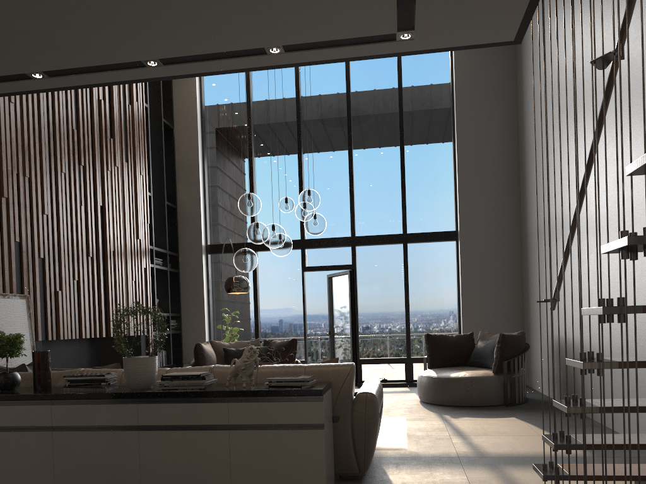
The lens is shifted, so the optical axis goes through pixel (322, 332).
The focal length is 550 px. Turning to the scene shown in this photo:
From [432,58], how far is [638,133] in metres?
5.57

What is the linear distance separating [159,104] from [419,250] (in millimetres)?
4859

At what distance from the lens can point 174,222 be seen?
945cm

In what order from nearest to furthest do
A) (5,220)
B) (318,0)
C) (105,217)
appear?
1. (318,0)
2. (5,220)
3. (105,217)

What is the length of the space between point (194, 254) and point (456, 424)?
568 cm

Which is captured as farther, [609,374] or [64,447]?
[609,374]

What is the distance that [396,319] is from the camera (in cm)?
925

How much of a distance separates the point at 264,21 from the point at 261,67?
51cm

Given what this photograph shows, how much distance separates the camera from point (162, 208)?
355 inches

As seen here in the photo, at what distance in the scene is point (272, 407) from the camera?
326 centimetres

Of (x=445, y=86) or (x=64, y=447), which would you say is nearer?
(x=64, y=447)

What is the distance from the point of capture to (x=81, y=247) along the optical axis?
6.27 meters

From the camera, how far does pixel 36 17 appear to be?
8.99ft

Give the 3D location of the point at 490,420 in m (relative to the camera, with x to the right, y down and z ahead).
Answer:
(1.77, 0.93, 5.83)

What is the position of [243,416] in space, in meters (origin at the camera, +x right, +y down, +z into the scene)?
(-0.48, 0.50, 3.29)

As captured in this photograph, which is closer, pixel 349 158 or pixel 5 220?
pixel 5 220

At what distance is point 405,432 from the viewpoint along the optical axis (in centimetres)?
531

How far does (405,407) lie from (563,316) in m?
2.18

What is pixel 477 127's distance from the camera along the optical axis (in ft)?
28.7

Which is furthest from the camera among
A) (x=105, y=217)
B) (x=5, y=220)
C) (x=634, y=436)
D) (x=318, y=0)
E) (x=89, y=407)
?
(x=105, y=217)

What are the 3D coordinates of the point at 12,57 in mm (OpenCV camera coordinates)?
(-1758, -1552, 3124)

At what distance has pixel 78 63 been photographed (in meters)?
3.22

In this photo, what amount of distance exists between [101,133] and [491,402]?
5788 millimetres
